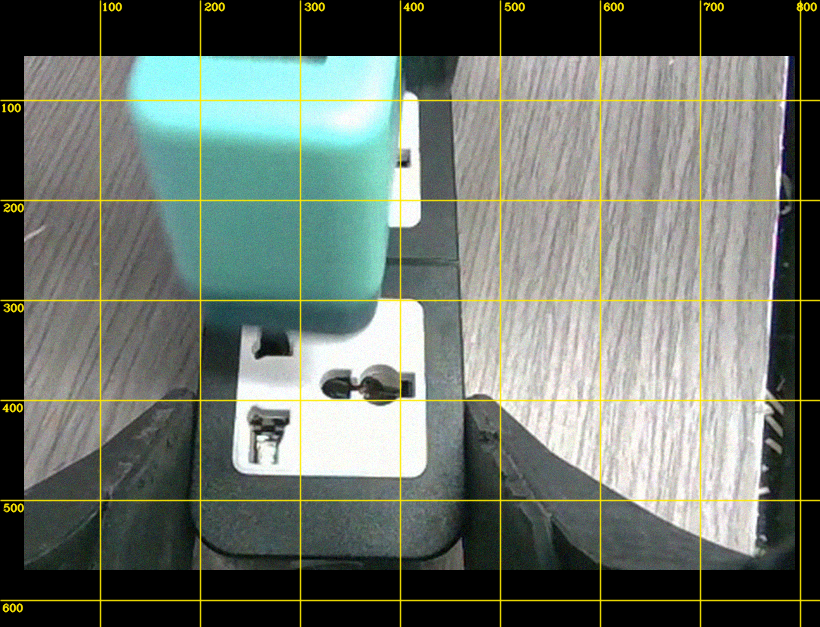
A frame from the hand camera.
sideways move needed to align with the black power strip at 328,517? right 0.1 cm
